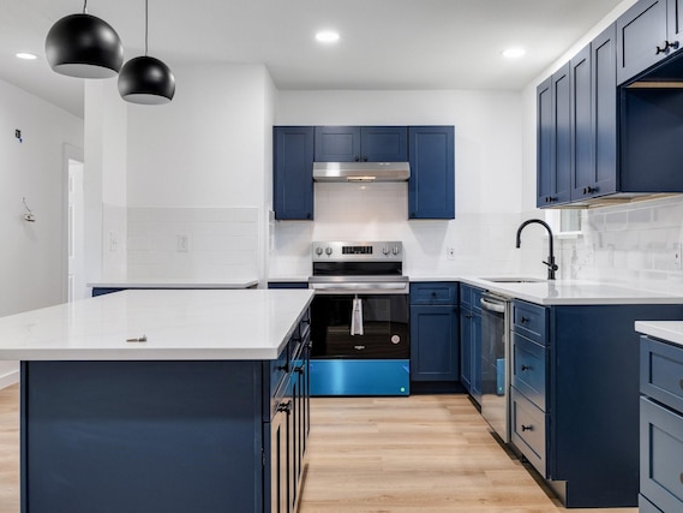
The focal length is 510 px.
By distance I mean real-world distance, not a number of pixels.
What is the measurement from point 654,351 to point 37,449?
5.76ft

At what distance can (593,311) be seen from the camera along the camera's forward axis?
7.41ft

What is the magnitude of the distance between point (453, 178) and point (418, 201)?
13.7 inches

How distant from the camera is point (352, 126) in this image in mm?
4222

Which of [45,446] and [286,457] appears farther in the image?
[286,457]

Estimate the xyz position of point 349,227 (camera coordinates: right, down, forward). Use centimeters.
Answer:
(8, -25, 452)

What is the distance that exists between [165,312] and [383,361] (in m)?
2.36

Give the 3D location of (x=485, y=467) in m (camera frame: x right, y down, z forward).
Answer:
(0.75, 1.10, 2.65)

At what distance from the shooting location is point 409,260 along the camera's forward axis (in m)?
4.55

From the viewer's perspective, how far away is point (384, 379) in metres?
3.95

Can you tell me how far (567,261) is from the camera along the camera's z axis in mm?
3543

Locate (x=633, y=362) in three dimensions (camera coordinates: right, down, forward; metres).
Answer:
(1.29, 0.47, 2.24)

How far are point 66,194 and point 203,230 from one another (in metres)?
2.09

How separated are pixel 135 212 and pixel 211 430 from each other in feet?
10.0

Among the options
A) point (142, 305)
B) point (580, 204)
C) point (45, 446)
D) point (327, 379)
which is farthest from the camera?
point (327, 379)

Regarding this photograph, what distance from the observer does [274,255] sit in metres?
4.49

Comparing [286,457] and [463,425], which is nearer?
[286,457]

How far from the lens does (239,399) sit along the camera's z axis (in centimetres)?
134

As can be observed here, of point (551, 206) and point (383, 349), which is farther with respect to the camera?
point (383, 349)

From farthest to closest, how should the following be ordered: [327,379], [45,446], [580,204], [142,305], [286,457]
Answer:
1. [327,379]
2. [580,204]
3. [142,305]
4. [286,457]
5. [45,446]

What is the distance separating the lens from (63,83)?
4409 millimetres

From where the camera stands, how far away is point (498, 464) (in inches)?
106

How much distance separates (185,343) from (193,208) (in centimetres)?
289
